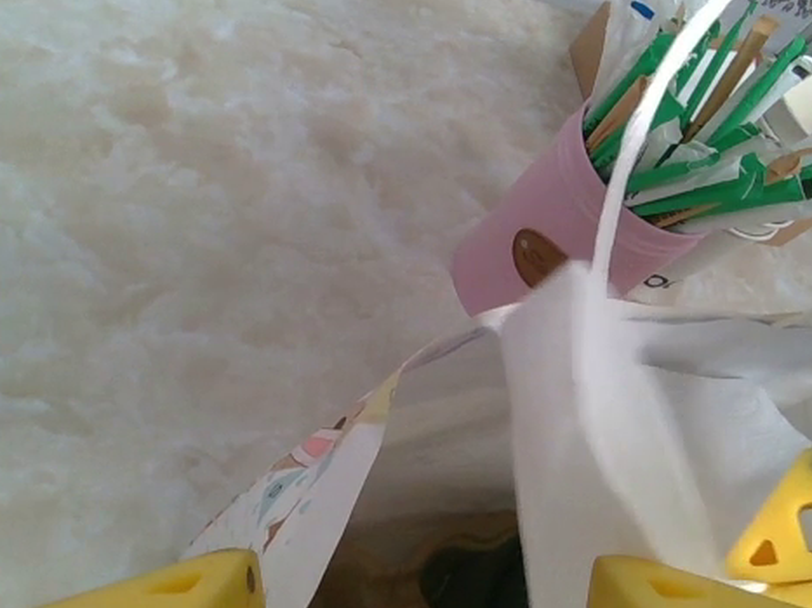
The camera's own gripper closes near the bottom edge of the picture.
With the gripper as reference, the pink cup sits to the right.
For the fingertips to be even with the pink cup, the arm must advance 31.8 centimeters.
